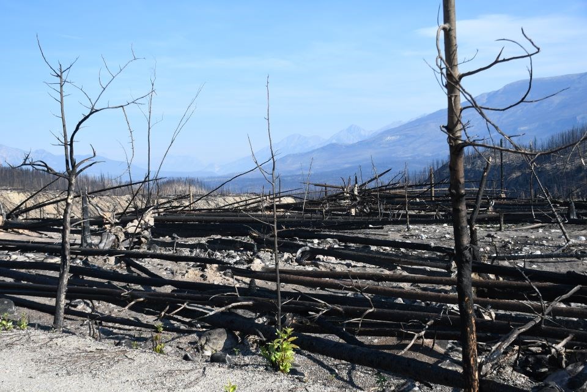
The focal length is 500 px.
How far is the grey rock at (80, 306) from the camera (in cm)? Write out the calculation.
Edge pixels: (68, 304), (91, 309)
True size ≈ 27.4 cm
Size in pixels = √((91 − 68)² + (309 − 304)²) = 24 px
Distance from the camera = focal length × true size ÷ size in pixels = 500 × 27.4 ÷ 24 = 570.8 cm
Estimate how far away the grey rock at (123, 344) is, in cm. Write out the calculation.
Edge pixels: (115, 343), (133, 346)
True size ≈ 17.5 cm
Size in pixels = √((133 − 115)² + (346 − 343)²) = 18 px
Distance from the camera = focal length × true size ÷ size in pixels = 500 × 17.5 ÷ 18 = 486.1 cm
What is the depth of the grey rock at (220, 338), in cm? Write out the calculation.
Edge pixels: (198, 341), (238, 339)
True size ≈ 36.4 cm
Size in pixels = √((238 − 198)² + (341 − 339)²) = 40 px
Distance from the camera = focal length × true size ÷ size in pixels = 500 × 36.4 ÷ 40 = 455.0 cm
